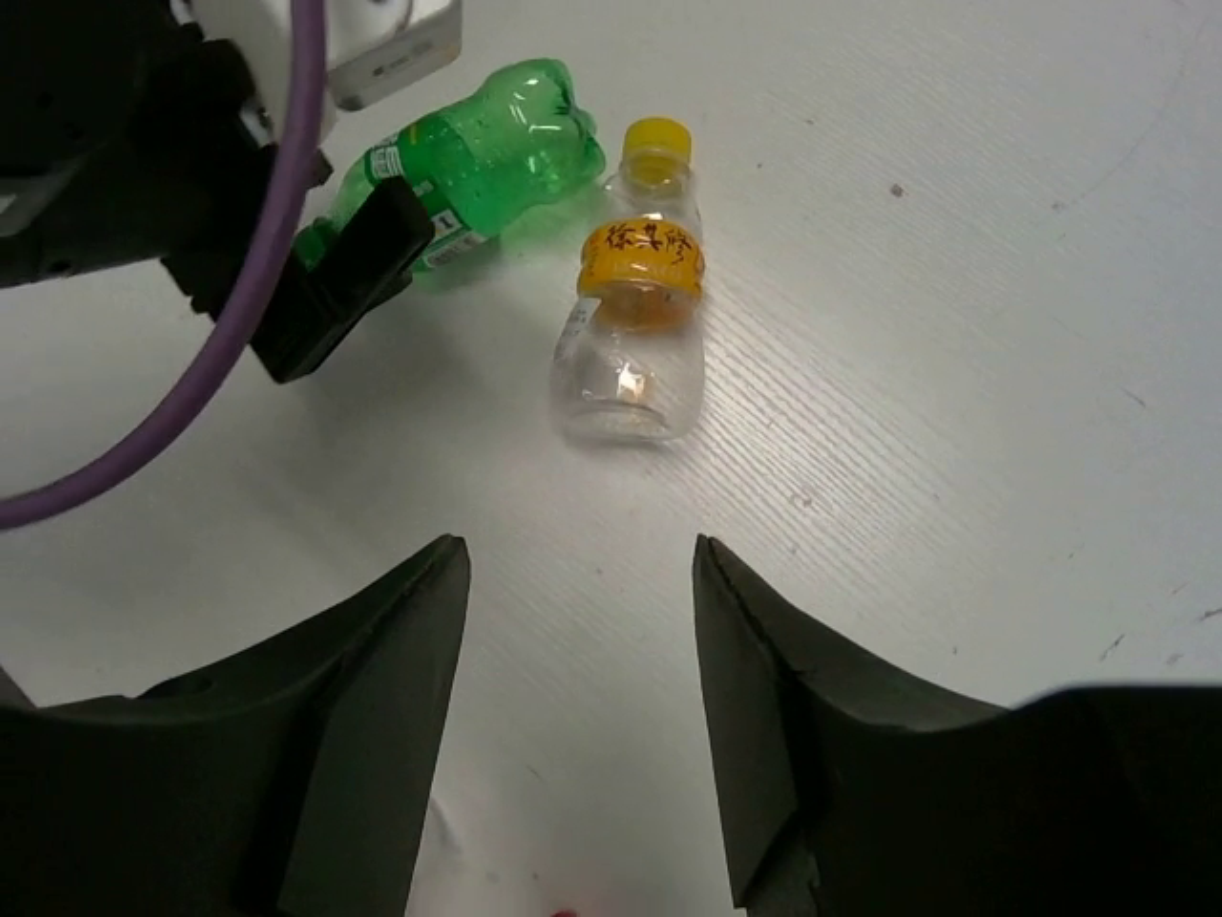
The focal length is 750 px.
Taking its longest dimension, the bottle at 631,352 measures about 14.4 cm.
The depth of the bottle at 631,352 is 34.3 cm.
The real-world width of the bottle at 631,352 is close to 5.3 cm.
